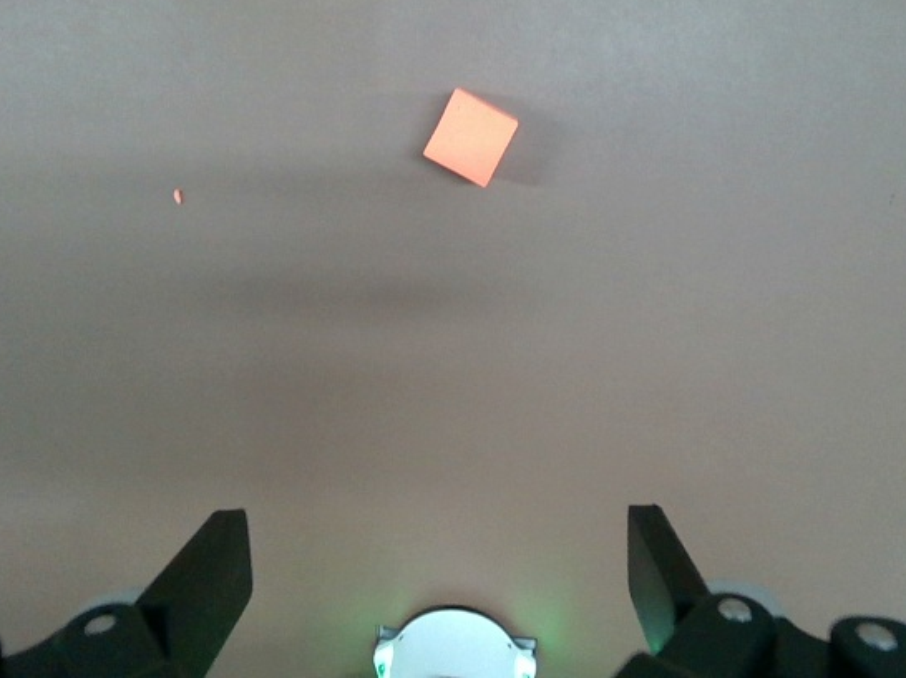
Please report the distance between the lens and the orange block. Measure in centimeters. 52.9
in gripper frame, up/down to the orange block? Measure in centimeters. Use signs: + is down. -13.8
For alignment with the orange block, what lateral step should the arm take? Measure in centimeters. Count right as positive. 0.6
